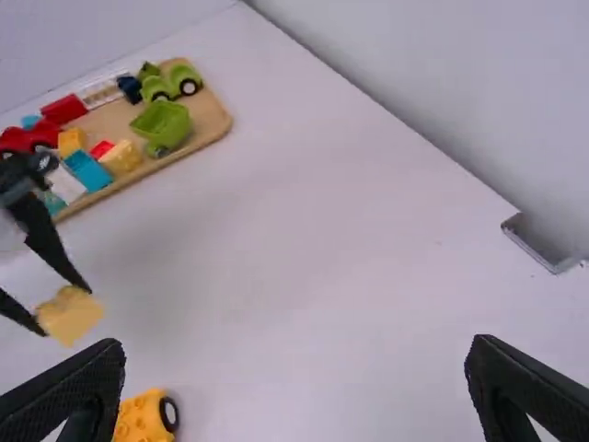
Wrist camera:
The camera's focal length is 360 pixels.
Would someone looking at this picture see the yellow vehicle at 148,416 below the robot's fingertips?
Yes.
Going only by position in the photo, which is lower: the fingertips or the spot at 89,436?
The spot at 89,436 is lower in the photo.
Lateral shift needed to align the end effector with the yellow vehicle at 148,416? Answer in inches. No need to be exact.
Probably 5 in left.
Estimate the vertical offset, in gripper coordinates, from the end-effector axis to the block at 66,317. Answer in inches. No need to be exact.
Go 3 in down.
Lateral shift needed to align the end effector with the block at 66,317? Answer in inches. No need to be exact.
Probably 6 in left.
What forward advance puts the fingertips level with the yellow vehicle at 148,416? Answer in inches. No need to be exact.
Still 5 in.
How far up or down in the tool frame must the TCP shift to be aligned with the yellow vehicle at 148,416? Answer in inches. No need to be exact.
Move 7 in down.
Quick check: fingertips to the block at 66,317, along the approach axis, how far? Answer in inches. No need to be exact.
5 in or so.
